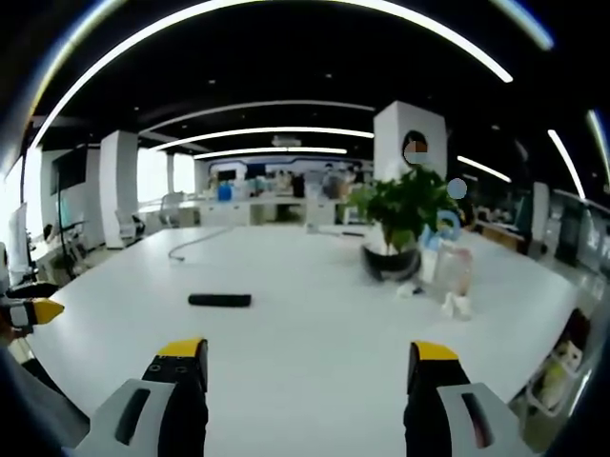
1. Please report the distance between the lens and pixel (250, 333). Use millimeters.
321 mm.
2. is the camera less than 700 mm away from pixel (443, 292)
Yes.
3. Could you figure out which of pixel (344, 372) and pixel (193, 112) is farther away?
Pixel (193, 112).
